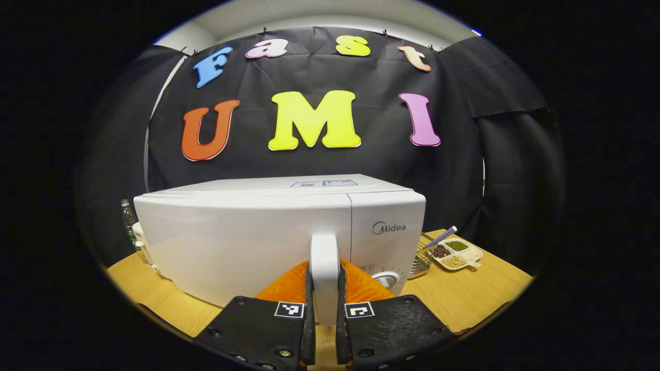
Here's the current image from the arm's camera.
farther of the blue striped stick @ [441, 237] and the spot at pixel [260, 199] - The blue striped stick @ [441, 237].
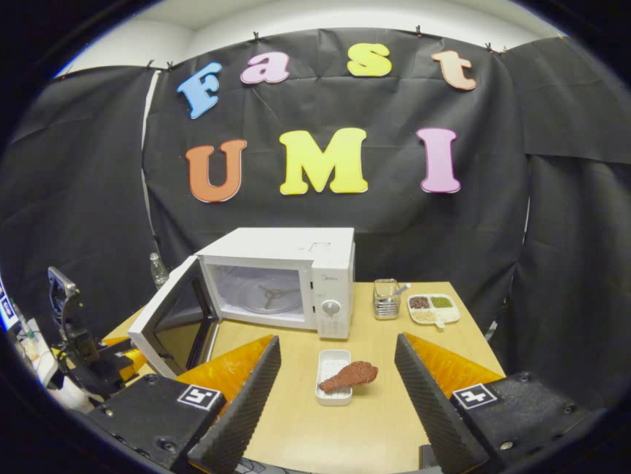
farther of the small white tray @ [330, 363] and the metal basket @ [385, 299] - The metal basket.
